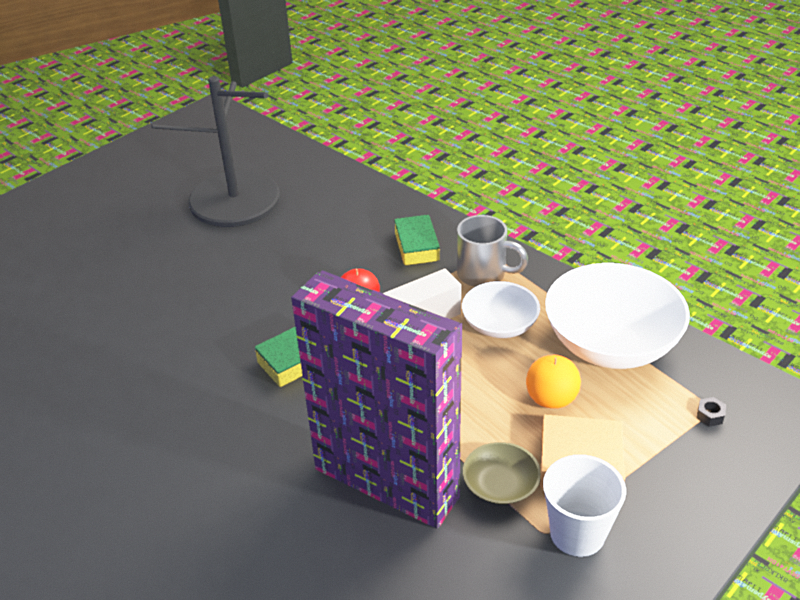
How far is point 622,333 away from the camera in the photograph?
1.317 metres

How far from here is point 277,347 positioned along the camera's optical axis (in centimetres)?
128.3

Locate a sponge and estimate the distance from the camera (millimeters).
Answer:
(417, 239), 1458 millimeters

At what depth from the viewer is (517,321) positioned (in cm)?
134.3

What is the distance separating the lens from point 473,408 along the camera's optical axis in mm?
1226

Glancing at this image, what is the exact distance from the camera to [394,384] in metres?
0.970

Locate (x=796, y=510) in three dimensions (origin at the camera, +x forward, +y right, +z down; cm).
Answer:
(218.9, 91.6, 48.6)

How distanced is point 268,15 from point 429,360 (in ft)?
10.216

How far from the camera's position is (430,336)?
36.45 inches

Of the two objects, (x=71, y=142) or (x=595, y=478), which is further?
(x=71, y=142)

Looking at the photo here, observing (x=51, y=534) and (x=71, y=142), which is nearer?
(x=51, y=534)

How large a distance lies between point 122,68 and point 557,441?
10.967 feet

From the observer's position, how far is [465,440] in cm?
118.5

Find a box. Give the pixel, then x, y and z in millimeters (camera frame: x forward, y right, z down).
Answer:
(382, 394), at (992, -18, 99)

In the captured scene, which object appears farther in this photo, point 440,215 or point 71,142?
point 71,142

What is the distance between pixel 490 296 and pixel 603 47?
9.533ft

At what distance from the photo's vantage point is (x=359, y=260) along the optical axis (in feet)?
4.821

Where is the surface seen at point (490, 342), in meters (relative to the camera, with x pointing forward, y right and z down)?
(1.318, 0.126, 0.059)

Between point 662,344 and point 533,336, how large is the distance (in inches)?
6.85
